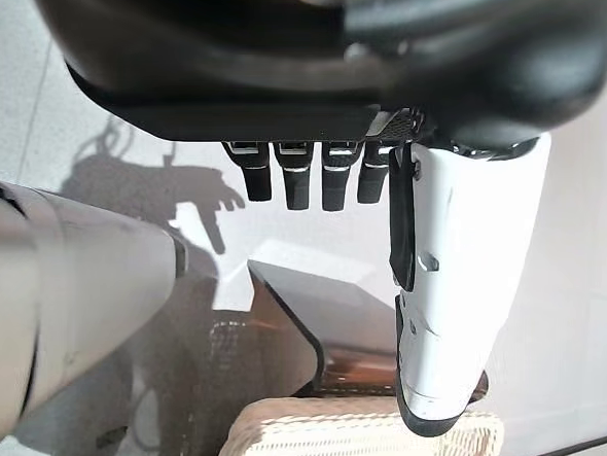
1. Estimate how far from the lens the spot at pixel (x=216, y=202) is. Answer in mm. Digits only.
618
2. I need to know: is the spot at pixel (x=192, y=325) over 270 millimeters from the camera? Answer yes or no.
Yes.
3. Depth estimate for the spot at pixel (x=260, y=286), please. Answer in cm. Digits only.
65.4
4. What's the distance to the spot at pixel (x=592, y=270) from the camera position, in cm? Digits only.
113.6
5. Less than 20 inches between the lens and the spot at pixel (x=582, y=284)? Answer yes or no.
No.
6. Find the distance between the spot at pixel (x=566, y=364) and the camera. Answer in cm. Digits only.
107.4
